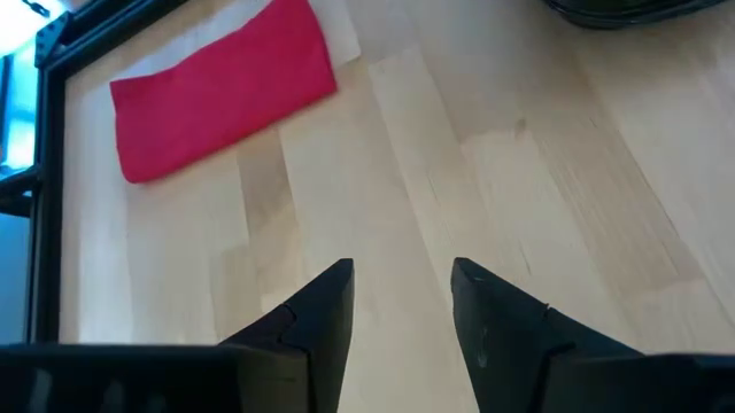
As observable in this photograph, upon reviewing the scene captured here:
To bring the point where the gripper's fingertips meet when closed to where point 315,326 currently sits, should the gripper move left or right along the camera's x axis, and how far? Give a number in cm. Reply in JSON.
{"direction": "left", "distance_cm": 2.0}

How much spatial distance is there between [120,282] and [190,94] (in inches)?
7.90

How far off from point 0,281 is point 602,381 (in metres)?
0.574

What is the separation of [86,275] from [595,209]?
1.548 ft

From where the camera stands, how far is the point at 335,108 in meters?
0.324

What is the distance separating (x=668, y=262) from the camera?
0.703 feet

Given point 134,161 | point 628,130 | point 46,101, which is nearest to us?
point 628,130

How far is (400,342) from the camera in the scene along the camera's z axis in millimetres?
258

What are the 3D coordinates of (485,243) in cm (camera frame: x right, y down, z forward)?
(7.8, 2.3, 25.3)

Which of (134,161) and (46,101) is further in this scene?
(46,101)

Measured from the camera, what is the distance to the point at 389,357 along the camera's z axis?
25.8cm

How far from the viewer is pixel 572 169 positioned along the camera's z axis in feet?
0.803

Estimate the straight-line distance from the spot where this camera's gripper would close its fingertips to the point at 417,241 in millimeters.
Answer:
163

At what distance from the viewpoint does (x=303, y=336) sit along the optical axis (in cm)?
6.2

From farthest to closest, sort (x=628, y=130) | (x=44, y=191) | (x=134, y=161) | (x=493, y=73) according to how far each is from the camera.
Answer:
1. (x=44, y=191)
2. (x=134, y=161)
3. (x=493, y=73)
4. (x=628, y=130)

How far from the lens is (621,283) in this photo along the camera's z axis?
0.220 metres

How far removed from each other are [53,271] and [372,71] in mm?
397

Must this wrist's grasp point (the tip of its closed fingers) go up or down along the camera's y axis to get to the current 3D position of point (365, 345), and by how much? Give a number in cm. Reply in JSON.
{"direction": "down", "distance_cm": 7.8}

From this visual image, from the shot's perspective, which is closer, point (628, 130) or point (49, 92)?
point (628, 130)

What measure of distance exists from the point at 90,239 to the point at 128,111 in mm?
144

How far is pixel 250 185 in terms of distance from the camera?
0.338 metres

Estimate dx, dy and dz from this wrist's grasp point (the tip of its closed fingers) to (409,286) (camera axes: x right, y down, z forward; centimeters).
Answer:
(1.7, 3.5, 15.6)

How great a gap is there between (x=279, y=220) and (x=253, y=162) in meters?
0.067

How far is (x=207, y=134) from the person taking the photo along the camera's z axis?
1.173 feet

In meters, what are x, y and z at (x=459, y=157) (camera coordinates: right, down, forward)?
(0.066, -0.039, 0.274)

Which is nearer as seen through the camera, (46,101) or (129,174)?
(129,174)

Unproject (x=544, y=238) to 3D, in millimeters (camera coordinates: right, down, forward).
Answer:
(113, 18, 241)
